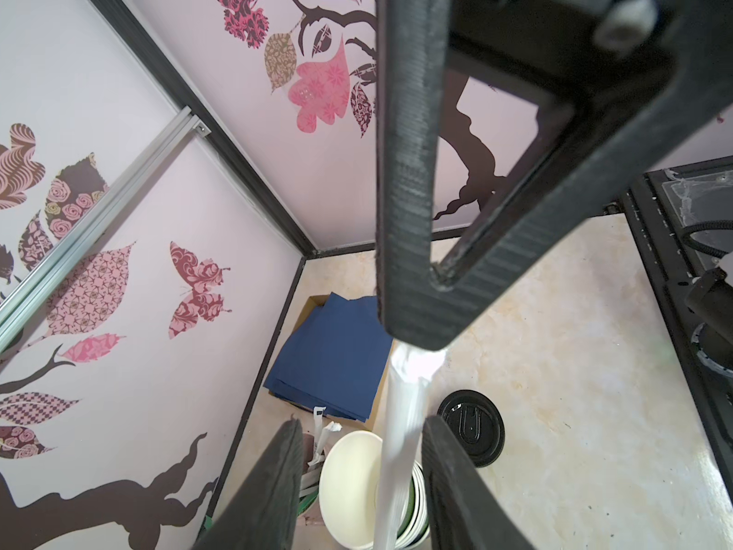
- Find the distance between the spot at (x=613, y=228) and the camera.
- 54.8 cm
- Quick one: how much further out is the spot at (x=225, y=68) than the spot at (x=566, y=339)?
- 7.4 cm
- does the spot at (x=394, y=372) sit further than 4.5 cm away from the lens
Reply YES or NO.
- YES
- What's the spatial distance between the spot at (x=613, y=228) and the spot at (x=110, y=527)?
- 93.9 cm
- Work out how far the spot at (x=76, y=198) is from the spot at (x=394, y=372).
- 60.8 cm
